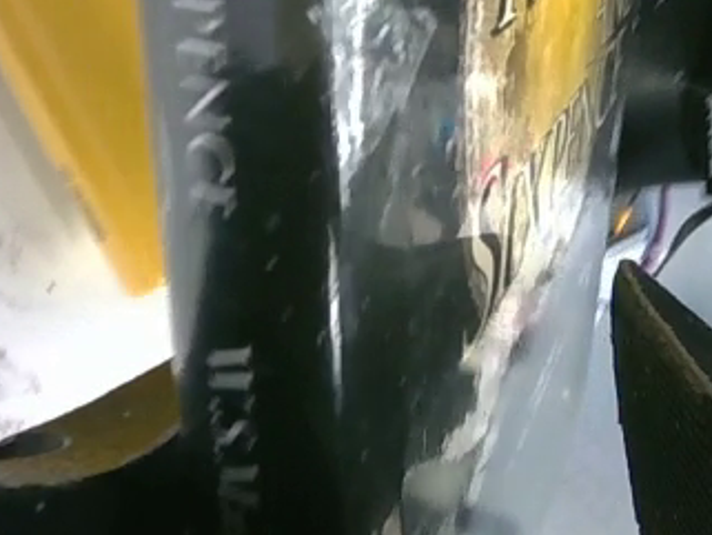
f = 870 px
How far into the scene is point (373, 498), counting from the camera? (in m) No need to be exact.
0.09 m

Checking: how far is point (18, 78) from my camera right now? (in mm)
205 mm

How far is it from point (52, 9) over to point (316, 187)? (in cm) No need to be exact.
16 cm

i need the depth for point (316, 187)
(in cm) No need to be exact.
7 cm

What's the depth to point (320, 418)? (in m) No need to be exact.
0.07 m

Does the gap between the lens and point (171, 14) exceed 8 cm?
No

